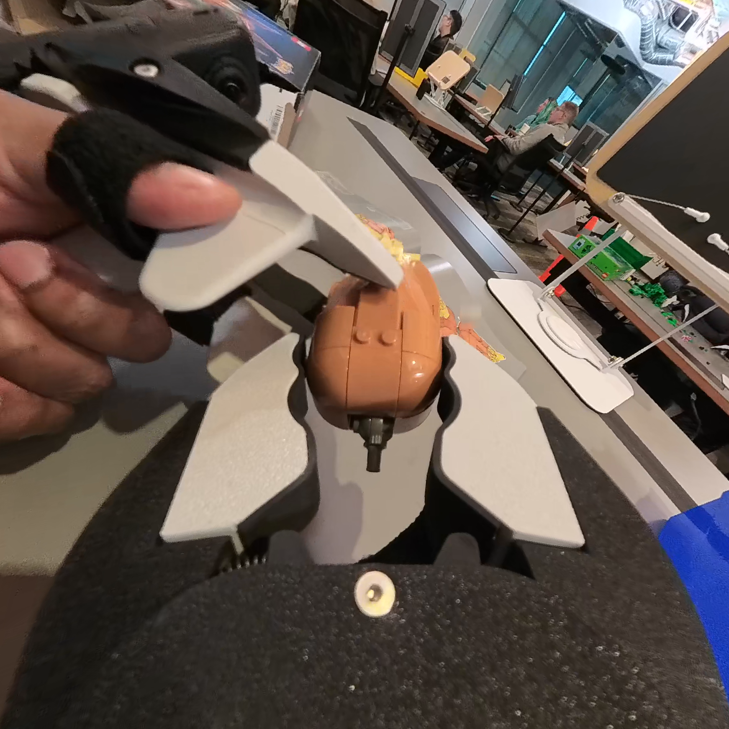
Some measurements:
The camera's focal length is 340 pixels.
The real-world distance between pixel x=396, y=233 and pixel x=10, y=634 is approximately 15.0 inches.
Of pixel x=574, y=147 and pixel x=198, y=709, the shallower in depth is pixel x=198, y=709.
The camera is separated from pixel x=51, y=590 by 2.2 inches.
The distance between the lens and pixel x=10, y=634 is 4.5 inches.
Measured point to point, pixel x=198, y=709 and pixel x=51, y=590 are 1.3 inches apart.
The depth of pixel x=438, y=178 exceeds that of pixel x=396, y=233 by 12.8 inches.
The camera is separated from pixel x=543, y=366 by 15.7 inches.
